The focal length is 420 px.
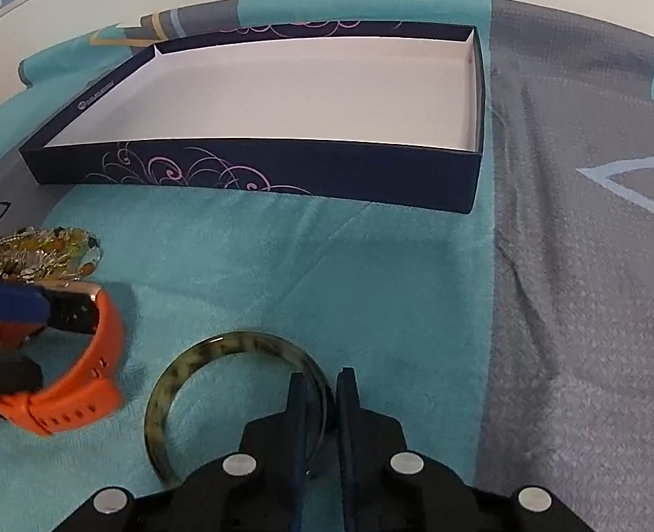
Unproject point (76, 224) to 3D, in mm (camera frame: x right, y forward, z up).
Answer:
(-143, 207, 25)

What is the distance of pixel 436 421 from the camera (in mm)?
115

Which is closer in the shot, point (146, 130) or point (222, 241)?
point (222, 241)

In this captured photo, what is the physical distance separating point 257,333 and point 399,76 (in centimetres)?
22.0

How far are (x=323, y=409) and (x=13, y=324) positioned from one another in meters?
0.146

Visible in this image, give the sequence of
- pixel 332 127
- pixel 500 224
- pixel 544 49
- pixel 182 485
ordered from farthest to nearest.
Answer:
1. pixel 544 49
2. pixel 332 127
3. pixel 500 224
4. pixel 182 485

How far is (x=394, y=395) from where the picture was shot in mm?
123

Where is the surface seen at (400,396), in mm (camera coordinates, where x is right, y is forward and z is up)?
(23, 122, -40)

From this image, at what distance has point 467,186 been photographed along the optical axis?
0.161m

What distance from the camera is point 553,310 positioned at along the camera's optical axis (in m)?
0.133

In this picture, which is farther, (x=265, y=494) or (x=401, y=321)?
(x=401, y=321)

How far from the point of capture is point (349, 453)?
8.3 centimetres

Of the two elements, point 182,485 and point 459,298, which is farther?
point 459,298

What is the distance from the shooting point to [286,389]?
12.9 cm

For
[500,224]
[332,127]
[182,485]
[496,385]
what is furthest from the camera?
[332,127]

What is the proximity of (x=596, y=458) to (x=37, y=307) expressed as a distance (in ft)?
0.655

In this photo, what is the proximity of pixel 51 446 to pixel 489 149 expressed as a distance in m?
0.247

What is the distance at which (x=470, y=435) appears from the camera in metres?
0.111

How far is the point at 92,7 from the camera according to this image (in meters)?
0.420

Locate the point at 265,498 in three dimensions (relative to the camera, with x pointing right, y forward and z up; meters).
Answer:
(-0.012, 0.070, -0.044)

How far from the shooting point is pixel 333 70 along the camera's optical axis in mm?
288

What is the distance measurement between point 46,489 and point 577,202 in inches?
9.96

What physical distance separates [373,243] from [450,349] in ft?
0.186
